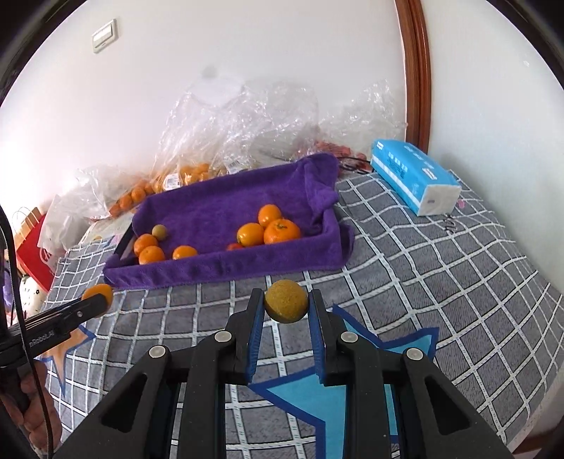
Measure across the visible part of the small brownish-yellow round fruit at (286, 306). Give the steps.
Actual span ≈ 2.4 cm
Opposite edges: (286, 279), (286, 323)
Span in the image = 323 − 279 = 44 px
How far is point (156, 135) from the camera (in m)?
0.45
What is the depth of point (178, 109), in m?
0.35
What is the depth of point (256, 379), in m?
0.15
